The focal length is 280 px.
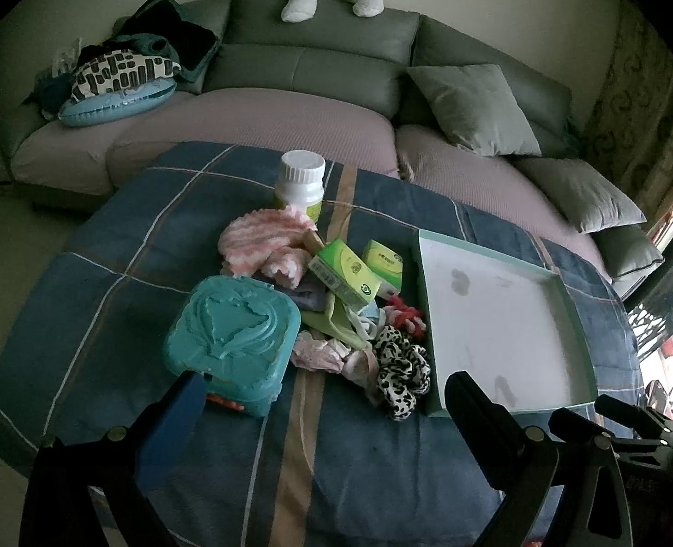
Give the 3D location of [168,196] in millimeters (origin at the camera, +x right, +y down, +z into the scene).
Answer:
(-236, -113, 341)

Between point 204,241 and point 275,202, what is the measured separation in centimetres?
9.7

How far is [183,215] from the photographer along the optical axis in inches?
12.76

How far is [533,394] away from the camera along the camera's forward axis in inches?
10.12

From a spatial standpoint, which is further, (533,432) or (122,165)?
(122,165)

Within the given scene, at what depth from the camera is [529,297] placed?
0.367 meters

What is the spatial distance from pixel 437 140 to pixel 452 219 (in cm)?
47.9

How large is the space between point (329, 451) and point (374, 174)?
460 millimetres

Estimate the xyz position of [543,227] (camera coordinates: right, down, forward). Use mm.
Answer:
(532, -128, 579)

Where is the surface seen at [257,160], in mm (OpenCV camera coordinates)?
(-137, -201, 458)

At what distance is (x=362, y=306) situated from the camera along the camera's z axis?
0.247 meters

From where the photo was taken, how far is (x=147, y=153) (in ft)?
1.756

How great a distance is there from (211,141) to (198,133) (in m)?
0.068

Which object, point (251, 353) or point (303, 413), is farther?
point (303, 413)

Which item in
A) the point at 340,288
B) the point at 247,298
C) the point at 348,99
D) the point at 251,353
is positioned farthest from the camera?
the point at 348,99

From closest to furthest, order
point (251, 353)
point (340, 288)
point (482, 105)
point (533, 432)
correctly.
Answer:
point (533, 432), point (251, 353), point (340, 288), point (482, 105)

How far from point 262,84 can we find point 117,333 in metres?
1.029

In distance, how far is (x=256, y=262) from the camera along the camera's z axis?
0.259 metres

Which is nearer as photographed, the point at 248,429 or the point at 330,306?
the point at 248,429

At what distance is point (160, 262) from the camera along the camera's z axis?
0.896 ft

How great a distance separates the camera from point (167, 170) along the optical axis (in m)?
0.388

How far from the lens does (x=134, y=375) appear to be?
0.187 m

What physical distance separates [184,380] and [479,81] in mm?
1121
